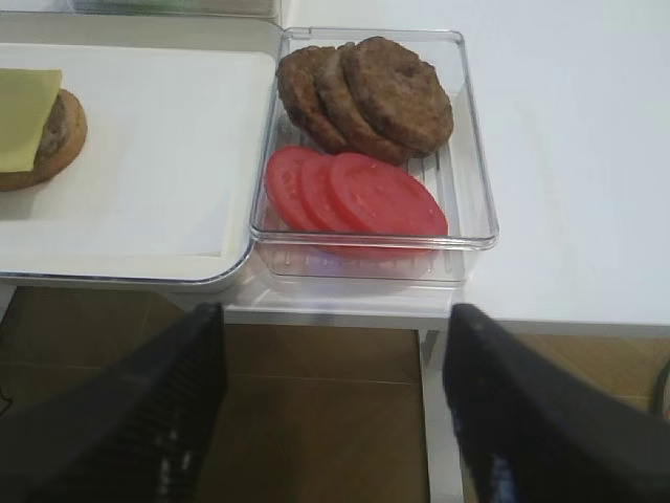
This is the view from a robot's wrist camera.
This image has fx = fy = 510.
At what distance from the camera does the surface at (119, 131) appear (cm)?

38

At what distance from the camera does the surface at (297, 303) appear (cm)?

30

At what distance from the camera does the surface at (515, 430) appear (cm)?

8

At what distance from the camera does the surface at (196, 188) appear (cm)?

35

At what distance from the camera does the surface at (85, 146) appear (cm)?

37

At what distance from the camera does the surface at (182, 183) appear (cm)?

35

